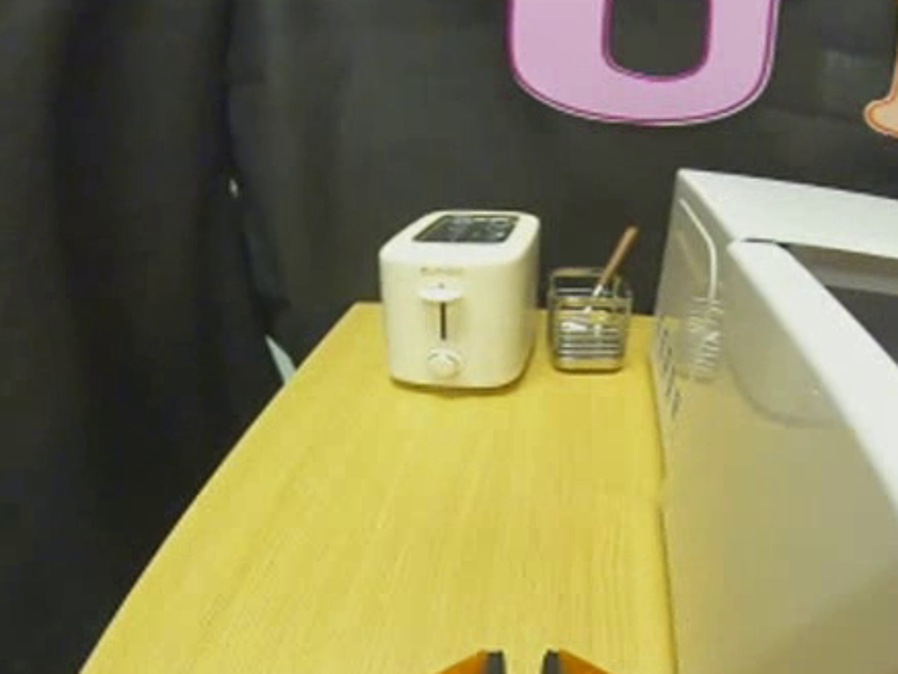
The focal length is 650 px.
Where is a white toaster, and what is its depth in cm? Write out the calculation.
Pixel: (457, 261)
Edges: (383, 298), (535, 298)
Size in the image = 535 - 383 = 152 px
Physical size ≈ 13.2 cm
Distance from the camera = focal length * physical size / size in the image = 650 * 13.2 / 152 = 56.4 cm
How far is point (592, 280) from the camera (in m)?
0.677
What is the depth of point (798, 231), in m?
0.334
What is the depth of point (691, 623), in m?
0.324
